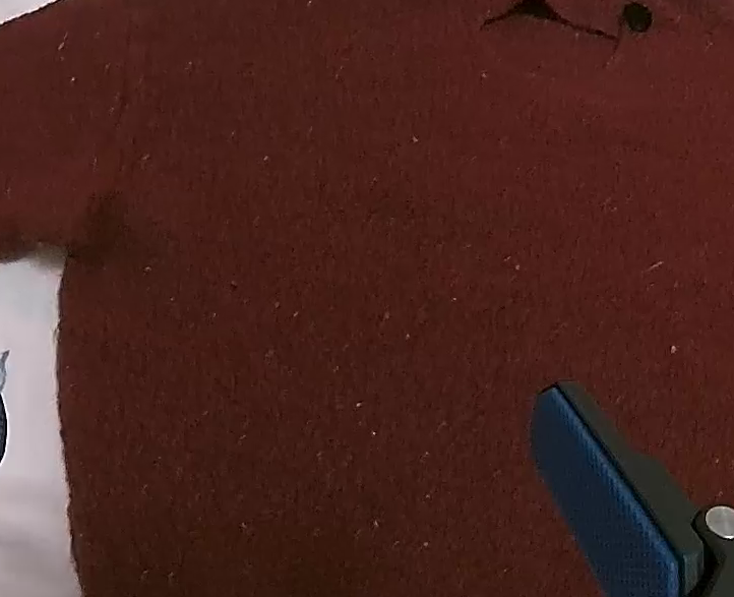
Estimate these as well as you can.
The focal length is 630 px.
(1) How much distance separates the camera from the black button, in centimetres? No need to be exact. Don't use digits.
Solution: thirty-three centimetres
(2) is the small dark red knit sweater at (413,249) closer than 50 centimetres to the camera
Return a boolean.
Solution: true
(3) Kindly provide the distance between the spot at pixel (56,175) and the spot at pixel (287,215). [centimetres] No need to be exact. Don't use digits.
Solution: eleven centimetres
